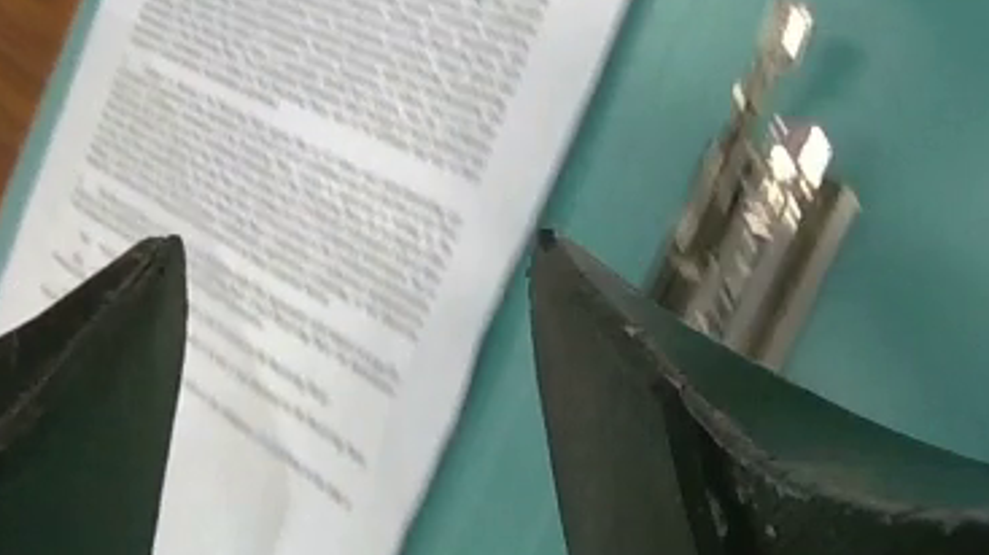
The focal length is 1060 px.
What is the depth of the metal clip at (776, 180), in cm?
23.3
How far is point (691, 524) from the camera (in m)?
0.078
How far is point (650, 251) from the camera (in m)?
0.257
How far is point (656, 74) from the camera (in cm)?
26.4
